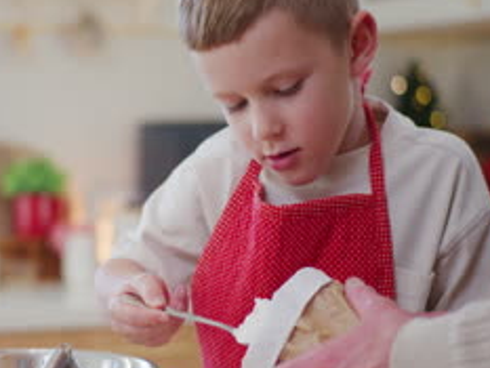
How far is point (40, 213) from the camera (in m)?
3.051
